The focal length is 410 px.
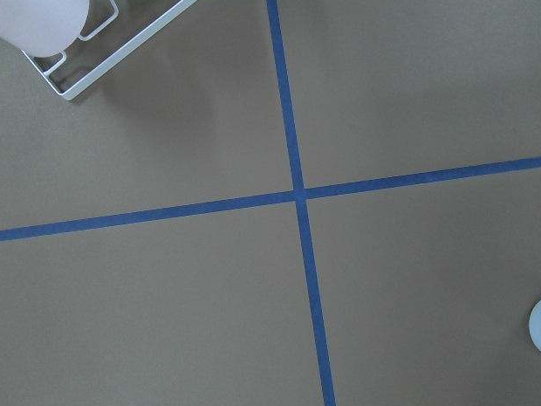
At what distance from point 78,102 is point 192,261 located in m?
0.19

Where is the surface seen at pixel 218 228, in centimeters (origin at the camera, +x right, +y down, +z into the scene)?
(-4.8, 2.3, 37.2)

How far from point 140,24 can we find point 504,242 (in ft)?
1.30

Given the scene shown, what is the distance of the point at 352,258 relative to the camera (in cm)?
36.7

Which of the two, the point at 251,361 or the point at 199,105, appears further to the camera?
the point at 199,105

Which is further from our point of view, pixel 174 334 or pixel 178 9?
pixel 178 9

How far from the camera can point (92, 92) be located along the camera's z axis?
387mm

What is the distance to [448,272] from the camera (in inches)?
14.33

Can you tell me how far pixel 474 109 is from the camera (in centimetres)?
37.8

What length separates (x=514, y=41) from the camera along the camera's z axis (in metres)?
0.38

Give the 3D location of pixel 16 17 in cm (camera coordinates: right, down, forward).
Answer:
(-17.1, -12.5, 27.0)

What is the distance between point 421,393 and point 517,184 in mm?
206

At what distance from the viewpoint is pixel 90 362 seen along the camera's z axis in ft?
1.19

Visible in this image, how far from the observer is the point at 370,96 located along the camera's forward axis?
1.251 ft

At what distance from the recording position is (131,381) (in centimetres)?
36.1

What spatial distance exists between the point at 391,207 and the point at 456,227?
0.06m

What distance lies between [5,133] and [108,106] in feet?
0.34

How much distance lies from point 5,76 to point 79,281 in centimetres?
21.3

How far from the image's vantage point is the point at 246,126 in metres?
0.38

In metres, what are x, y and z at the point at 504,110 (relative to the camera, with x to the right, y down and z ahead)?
(0.218, -0.086, 0.378)
